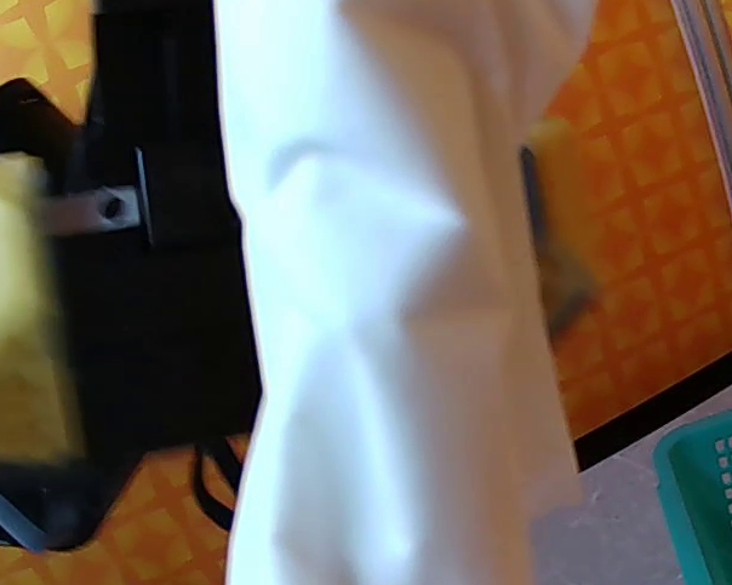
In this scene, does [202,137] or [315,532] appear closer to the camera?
[315,532]

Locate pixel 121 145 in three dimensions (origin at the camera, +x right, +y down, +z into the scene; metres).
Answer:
(-0.055, -0.033, 0.176)

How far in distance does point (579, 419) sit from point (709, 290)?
0.668 ft

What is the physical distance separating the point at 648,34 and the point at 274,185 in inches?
31.06

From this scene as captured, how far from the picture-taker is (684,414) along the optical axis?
30.74 inches

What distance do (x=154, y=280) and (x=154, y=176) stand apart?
0.89 inches

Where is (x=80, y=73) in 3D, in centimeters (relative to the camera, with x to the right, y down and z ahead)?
(-23.8, -18.6, 63.7)

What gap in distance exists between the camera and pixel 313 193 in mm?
59

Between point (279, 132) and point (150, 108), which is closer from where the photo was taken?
point (279, 132)

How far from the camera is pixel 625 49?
748 mm

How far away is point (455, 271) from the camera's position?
0.187 feet

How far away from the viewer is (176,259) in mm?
173

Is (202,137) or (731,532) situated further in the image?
(731,532)

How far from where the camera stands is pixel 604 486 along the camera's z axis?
718 millimetres

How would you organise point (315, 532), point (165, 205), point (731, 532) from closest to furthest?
point (315, 532) < point (165, 205) < point (731, 532)

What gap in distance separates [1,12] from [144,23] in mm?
538

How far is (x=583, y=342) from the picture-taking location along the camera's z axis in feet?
2.638

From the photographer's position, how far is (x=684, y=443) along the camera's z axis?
0.565m

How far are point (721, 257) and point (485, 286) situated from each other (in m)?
0.859

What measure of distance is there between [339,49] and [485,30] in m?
0.013

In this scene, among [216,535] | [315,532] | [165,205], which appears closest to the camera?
[315,532]

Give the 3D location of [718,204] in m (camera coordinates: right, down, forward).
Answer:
(0.378, -0.097, 0.812)

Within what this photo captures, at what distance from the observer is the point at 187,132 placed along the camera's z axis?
0.583ft
